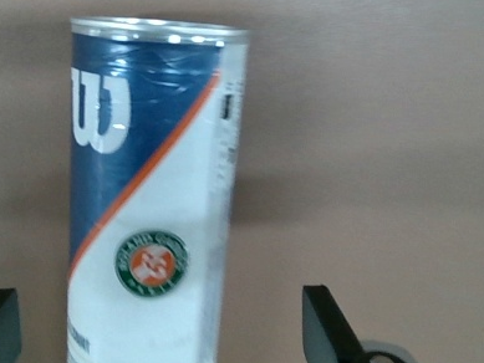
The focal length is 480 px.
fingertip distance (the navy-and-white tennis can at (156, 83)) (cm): 7
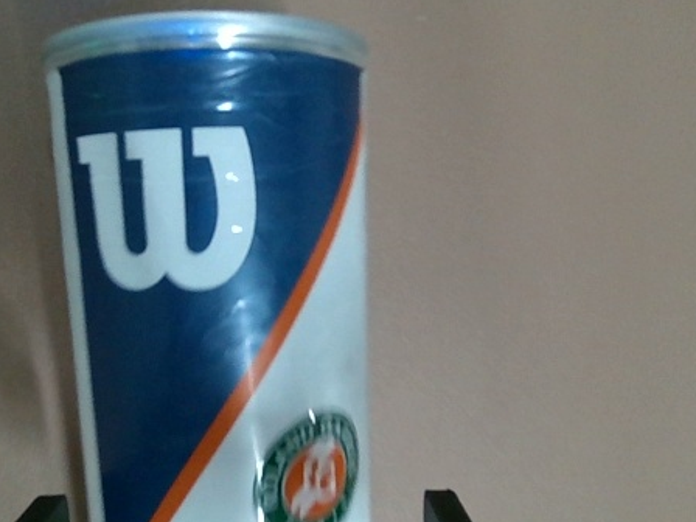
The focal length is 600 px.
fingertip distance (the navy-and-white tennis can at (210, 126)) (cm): 10
